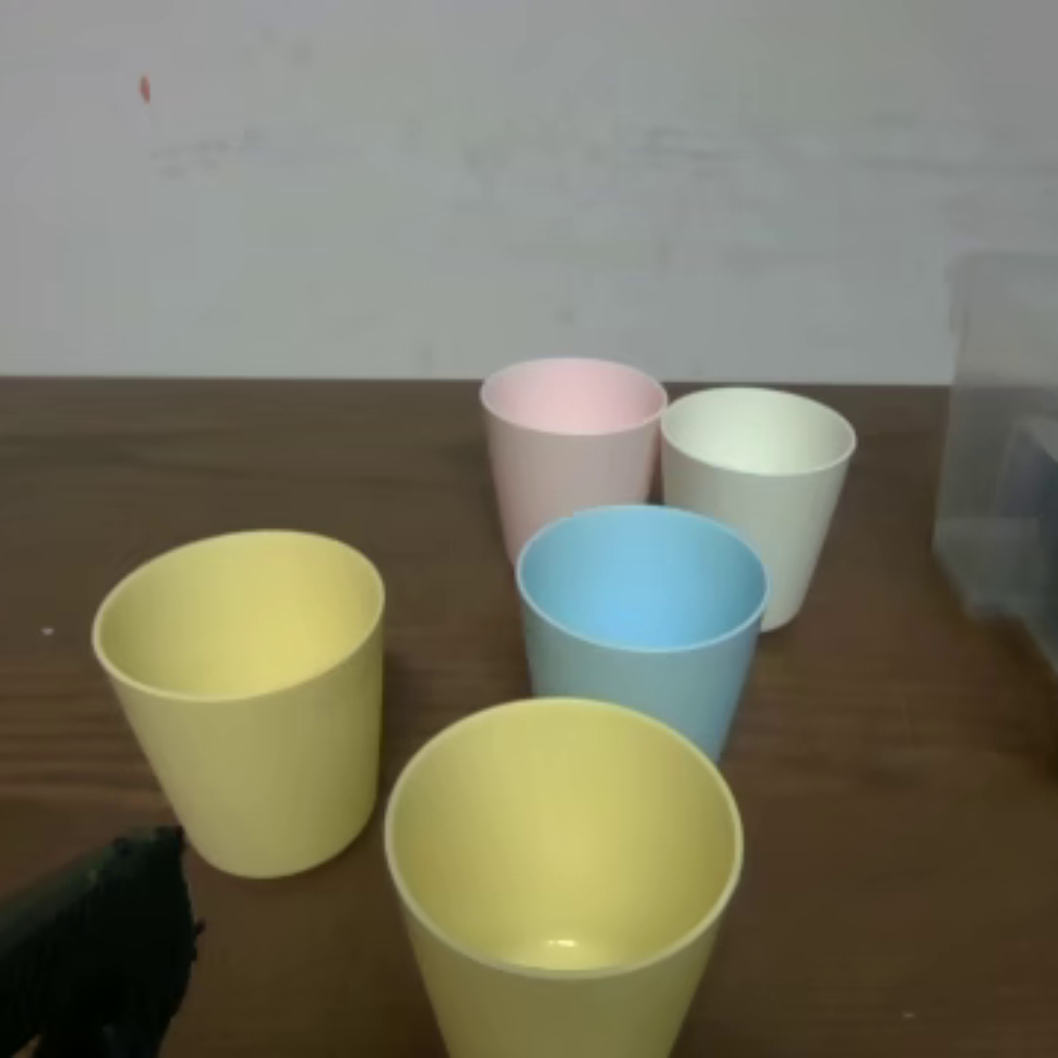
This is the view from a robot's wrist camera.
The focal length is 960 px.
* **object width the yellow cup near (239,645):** 2.6 inches
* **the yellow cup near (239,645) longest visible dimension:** 4.0 inches
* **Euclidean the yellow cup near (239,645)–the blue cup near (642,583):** 5.1 inches
